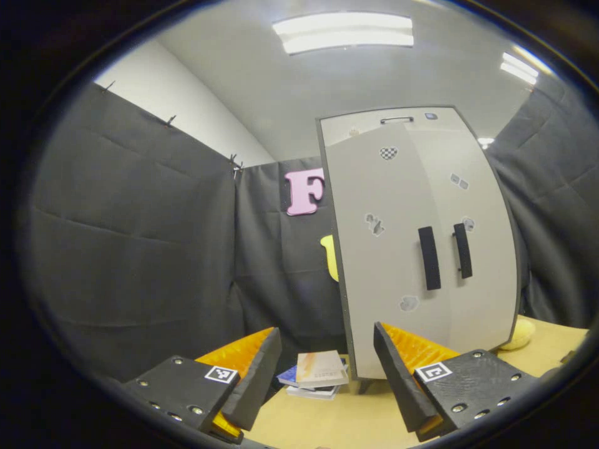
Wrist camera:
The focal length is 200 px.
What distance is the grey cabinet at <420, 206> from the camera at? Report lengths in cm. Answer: 42.3 centimetres
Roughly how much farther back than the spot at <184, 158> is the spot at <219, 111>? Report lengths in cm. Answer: 77.8 centimetres
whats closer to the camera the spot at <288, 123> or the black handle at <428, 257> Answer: The black handle at <428, 257>
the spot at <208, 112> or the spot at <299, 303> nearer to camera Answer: The spot at <299, 303>
